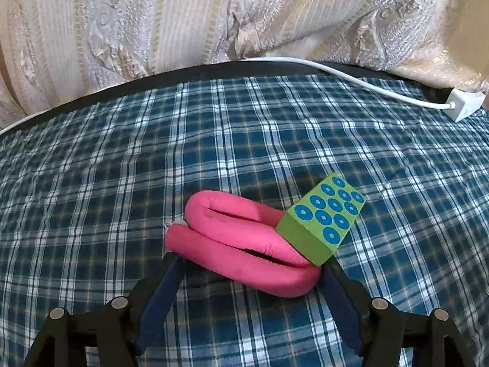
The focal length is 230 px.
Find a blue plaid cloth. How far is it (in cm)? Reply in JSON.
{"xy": [59, 215], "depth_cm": 13.7}
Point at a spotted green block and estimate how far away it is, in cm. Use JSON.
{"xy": [315, 225], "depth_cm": 10.4}
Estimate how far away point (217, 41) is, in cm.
23.3
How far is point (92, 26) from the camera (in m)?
0.170
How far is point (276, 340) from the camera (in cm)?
9.8
